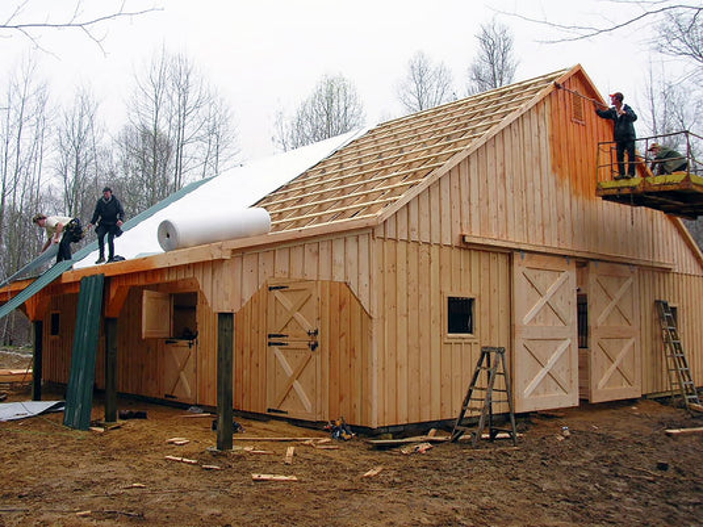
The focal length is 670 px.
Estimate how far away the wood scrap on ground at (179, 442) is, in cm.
864.1
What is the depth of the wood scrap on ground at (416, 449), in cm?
841.8
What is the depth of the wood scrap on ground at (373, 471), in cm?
709.2
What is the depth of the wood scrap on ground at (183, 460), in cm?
750.0
